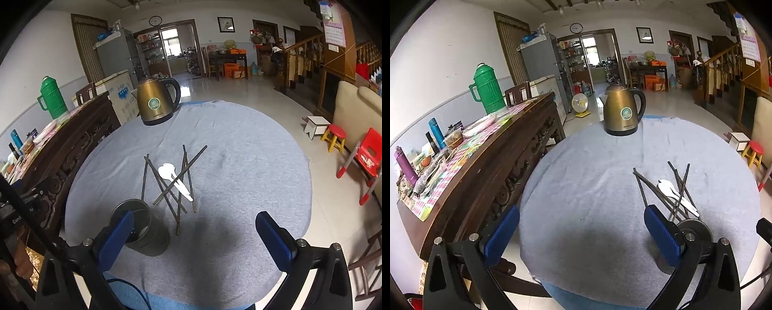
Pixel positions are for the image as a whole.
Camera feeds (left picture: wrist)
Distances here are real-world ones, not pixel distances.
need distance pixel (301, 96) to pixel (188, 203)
My estimate is 2.92 m.

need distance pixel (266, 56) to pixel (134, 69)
My estimate is 3.84 m.

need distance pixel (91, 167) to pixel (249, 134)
My estimate is 0.62 m.

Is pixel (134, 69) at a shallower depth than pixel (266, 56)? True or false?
true

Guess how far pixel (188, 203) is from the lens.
Maybe 0.33 m.

